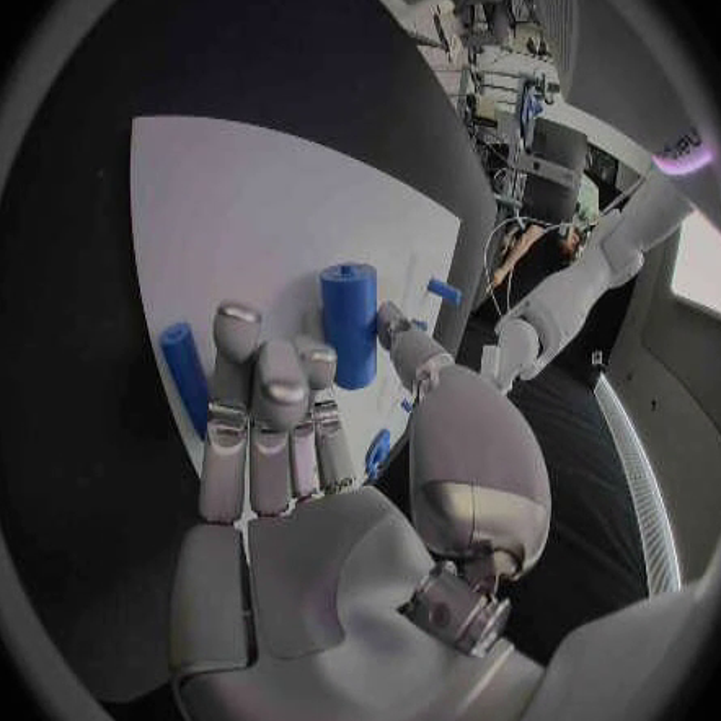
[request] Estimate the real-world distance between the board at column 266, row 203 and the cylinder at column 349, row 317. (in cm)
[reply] Roughly 6.9 cm.
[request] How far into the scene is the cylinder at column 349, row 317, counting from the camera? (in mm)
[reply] Roughly 129 mm.
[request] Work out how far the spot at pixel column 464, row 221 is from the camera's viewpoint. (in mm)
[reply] Roughly 331 mm.
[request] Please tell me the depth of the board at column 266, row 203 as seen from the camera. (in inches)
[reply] Roughly 3.6 in.
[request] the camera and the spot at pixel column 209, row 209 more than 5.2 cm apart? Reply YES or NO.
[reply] YES.
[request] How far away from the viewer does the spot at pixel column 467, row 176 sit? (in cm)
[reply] Roughly 28.1 cm.
